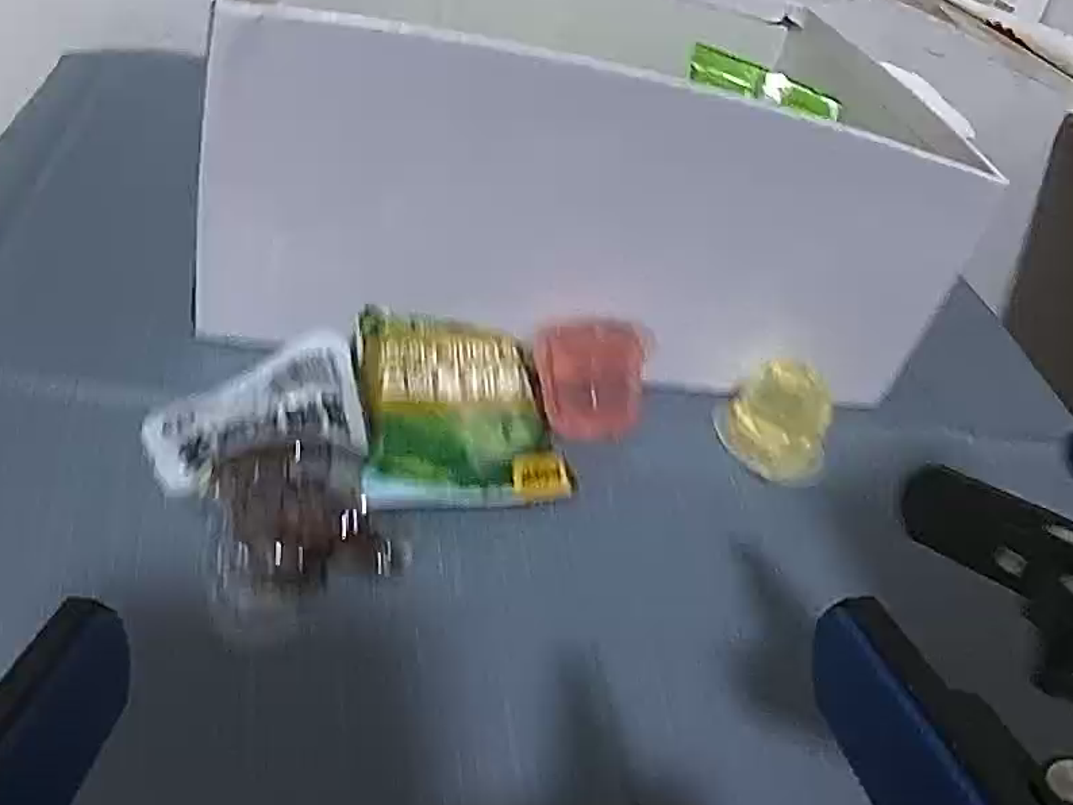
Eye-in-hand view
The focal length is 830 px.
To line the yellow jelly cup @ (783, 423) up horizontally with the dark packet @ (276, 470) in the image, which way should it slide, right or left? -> Left
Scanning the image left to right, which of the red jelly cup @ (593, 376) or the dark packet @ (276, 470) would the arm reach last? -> The red jelly cup
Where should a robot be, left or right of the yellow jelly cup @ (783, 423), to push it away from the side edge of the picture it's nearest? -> Right
